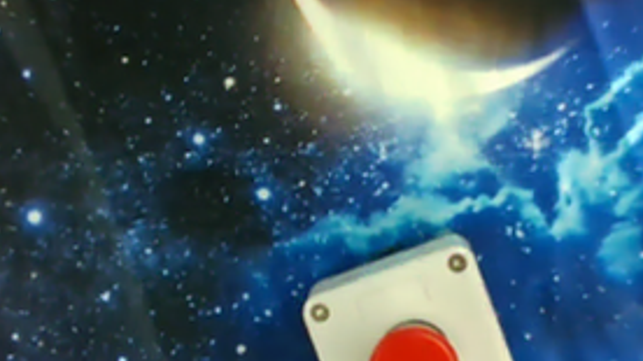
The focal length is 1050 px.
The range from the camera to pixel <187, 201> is 0.484 metres.
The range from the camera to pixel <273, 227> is 0.482 metres.
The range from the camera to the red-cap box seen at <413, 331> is 0.392 metres.
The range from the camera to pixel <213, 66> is 0.478 metres.
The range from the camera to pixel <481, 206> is 0.474 metres.
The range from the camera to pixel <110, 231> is 0.487 metres.
